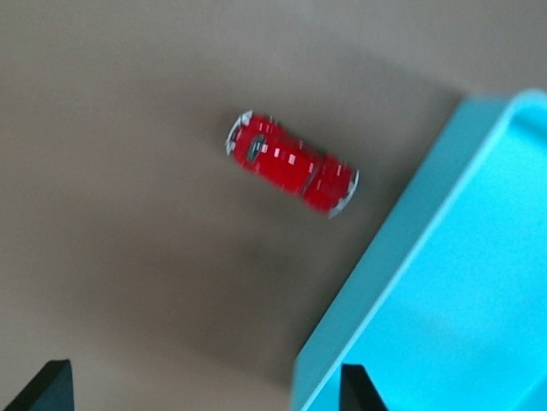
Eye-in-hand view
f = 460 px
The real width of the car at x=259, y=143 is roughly 47 mm.
